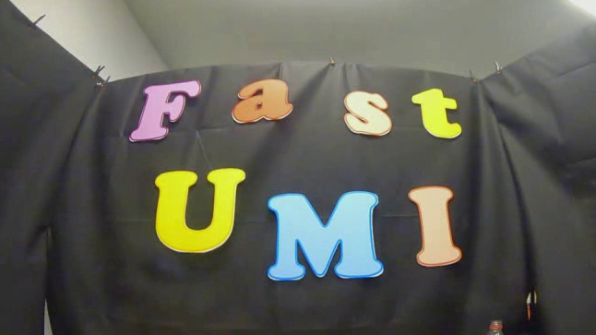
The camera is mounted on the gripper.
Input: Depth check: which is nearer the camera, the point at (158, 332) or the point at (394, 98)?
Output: point at (158, 332)
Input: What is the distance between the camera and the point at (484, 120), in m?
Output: 1.077
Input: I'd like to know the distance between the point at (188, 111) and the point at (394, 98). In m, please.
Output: 0.840
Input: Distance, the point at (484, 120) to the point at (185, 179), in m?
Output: 1.194
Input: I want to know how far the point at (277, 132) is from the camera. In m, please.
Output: 1.123
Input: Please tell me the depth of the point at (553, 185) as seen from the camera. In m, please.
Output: 0.713
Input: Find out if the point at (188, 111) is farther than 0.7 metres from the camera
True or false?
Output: True
